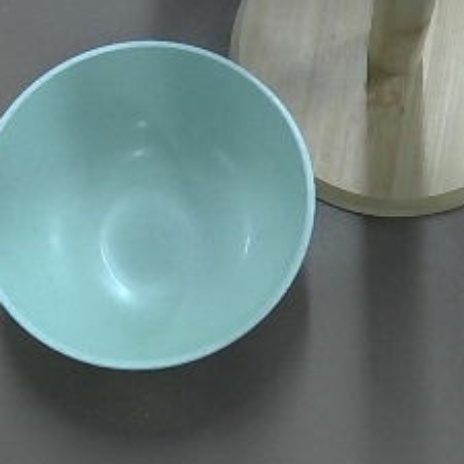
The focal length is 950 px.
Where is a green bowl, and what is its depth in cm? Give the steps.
Location: (145, 190)
Endpoints: (143, 42), (143, 368)
Apparent span = 368 - 42 = 326 px
True span ≈ 13.3 cm
Depth = focal length × true span / apparent span = 950 × 13.3 / 326 = 38.8 cm
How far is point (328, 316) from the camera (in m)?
0.42
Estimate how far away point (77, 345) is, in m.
0.37
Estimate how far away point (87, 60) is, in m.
0.39
